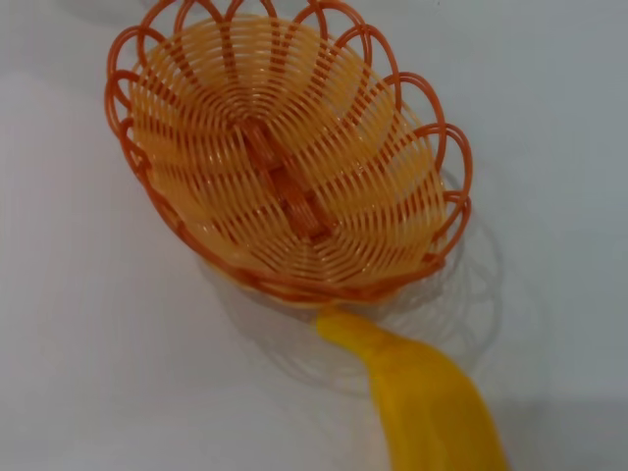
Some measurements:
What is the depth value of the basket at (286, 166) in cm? About 27.4 cm
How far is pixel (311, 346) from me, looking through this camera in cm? About 23.2 cm
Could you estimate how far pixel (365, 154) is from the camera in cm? About 26.8 cm
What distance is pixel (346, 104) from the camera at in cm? About 28.0 cm
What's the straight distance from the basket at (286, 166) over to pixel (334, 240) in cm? About 4.7 cm
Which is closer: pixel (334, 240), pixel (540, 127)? Pixel (334, 240)
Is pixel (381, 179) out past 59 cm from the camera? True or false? False
